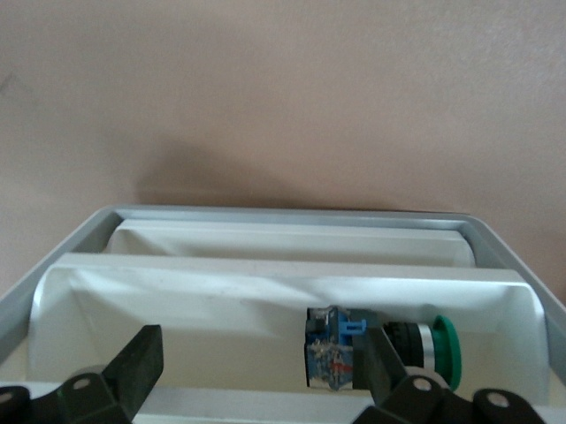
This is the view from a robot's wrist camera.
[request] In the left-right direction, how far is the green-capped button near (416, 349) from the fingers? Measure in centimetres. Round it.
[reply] 8 centimetres to the right
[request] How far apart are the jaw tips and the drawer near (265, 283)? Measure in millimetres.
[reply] 31 millimetres
